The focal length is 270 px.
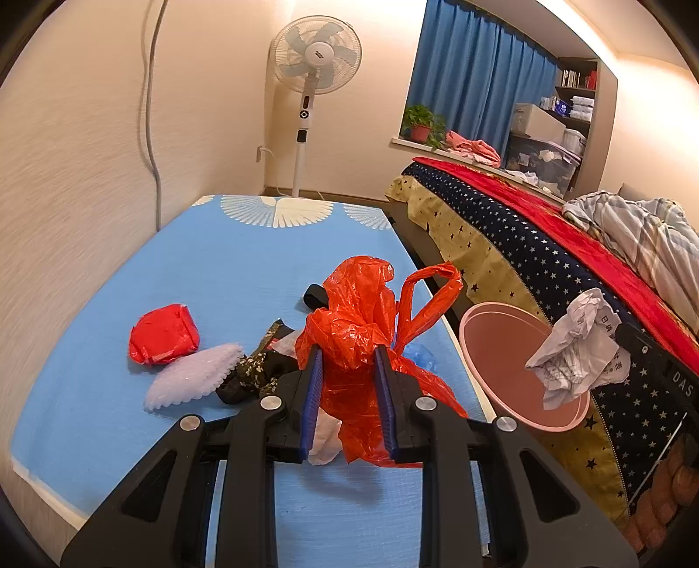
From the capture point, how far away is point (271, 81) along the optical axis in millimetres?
1060

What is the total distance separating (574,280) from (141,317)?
615 mm

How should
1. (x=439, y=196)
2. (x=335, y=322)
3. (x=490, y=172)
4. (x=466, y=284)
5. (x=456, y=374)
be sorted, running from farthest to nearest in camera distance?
1. (x=490, y=172)
2. (x=439, y=196)
3. (x=466, y=284)
4. (x=456, y=374)
5. (x=335, y=322)

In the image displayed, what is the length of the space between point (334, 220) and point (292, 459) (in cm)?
52.8

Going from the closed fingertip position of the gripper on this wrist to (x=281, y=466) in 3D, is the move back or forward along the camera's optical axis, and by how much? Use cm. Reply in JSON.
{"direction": "forward", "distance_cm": 3.0}

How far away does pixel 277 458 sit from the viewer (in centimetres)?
6.2

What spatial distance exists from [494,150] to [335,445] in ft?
6.845

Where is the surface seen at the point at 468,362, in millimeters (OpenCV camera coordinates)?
(138, 90, 285)

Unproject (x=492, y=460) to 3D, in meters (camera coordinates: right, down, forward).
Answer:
(0.039, 0.048, 0.055)

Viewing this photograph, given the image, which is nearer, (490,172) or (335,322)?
(335,322)

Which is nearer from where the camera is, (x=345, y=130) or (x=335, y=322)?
(x=335, y=322)

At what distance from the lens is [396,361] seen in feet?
0.410

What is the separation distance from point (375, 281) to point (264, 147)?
143.9 cm

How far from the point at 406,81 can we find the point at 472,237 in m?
1.267

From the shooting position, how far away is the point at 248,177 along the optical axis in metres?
1.071

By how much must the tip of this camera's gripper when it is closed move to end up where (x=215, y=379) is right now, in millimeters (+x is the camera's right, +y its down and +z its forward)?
(-93, 30, 32)

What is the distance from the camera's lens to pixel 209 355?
17.9 centimetres

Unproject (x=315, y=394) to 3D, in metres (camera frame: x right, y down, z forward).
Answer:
(-0.012, 0.039, 0.091)

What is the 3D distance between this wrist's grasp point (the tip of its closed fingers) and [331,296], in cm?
3.3

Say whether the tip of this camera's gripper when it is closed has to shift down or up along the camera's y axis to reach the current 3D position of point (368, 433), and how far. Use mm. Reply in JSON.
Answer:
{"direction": "down", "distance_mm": 42}

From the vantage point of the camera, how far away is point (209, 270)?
13.38 inches

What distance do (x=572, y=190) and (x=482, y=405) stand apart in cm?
267.5

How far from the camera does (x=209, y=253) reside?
0.376 meters

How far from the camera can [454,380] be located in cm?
24.8

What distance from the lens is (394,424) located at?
72 millimetres

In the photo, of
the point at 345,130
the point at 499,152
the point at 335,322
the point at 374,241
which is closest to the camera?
the point at 335,322

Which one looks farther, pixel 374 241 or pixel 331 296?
pixel 374 241
